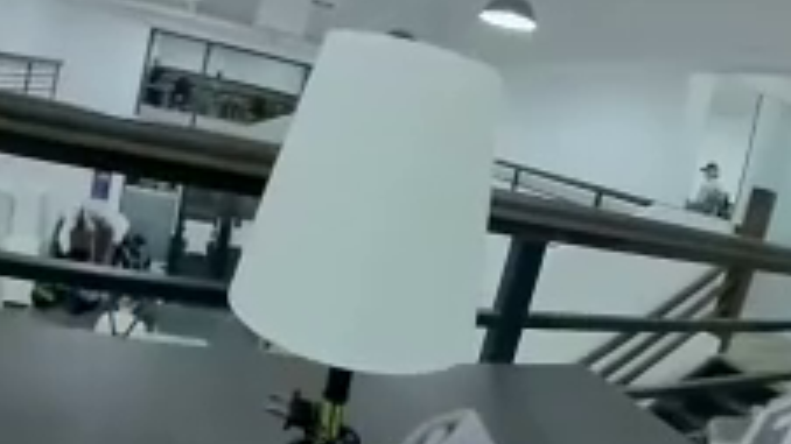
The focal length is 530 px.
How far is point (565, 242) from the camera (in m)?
0.968
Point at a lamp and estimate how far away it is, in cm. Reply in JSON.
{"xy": [390, 208], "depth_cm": 27.3}
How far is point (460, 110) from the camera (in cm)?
28.1
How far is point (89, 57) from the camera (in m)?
6.028
